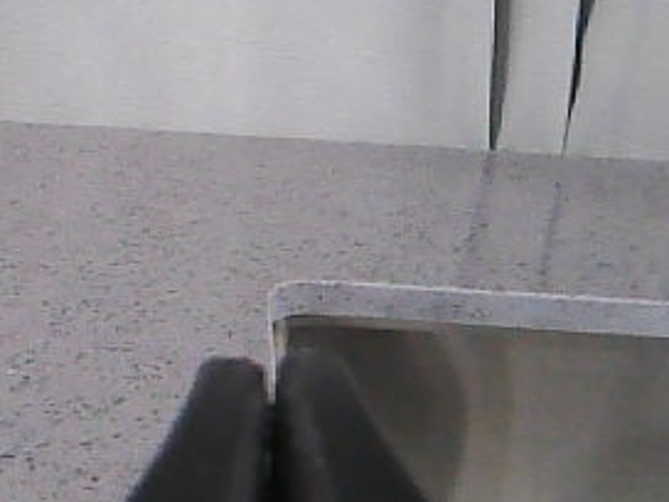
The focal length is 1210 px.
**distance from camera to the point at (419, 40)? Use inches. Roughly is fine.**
roughly 24 inches

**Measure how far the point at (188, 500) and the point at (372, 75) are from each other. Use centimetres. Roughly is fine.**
roughly 56 centimetres

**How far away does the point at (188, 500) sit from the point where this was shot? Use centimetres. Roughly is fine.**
roughly 7 centimetres

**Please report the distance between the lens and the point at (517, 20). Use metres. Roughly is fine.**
roughly 0.62 metres

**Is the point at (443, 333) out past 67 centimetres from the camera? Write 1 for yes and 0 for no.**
0

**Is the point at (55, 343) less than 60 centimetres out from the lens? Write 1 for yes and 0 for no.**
1

